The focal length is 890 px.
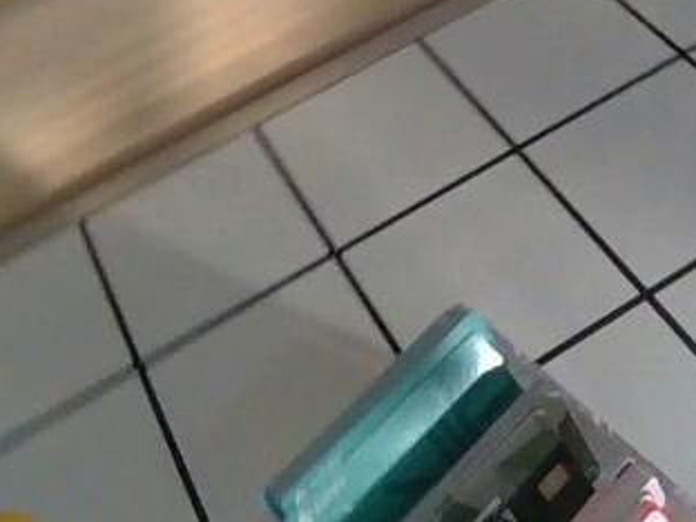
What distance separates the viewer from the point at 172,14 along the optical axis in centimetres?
45.1

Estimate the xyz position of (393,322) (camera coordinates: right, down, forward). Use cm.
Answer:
(2.0, 2.6, 38.2)

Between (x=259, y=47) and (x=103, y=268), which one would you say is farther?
(x=259, y=47)

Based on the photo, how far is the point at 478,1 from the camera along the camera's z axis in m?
0.482

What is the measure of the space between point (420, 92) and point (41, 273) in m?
0.208

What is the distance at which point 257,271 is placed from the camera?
41.7cm

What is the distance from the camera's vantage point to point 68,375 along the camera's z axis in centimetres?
41.2

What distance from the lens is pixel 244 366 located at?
0.390 meters

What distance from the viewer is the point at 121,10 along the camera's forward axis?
0.438 meters

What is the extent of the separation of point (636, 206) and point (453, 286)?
89mm

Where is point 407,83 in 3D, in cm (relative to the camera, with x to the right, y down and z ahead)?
(3.1, -9.3, 45.8)

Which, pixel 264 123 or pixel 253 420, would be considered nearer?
pixel 253 420

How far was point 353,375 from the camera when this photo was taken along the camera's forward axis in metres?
0.374

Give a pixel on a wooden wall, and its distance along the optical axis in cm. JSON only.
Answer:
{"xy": [192, 12], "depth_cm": 45.4}

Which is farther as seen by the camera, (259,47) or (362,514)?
(259,47)

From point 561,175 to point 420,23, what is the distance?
13.7 cm

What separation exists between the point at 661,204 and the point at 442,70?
14.1 cm

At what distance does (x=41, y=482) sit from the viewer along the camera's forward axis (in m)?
0.386
